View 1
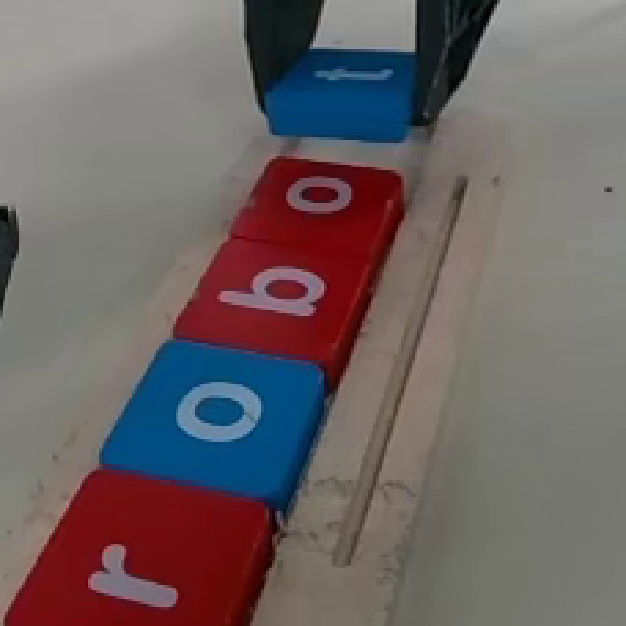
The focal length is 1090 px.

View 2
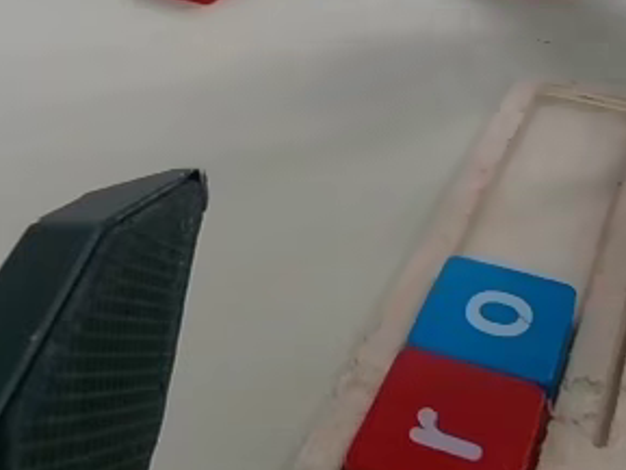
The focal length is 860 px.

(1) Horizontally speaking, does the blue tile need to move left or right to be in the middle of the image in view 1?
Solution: right
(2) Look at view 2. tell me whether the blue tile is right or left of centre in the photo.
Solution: right
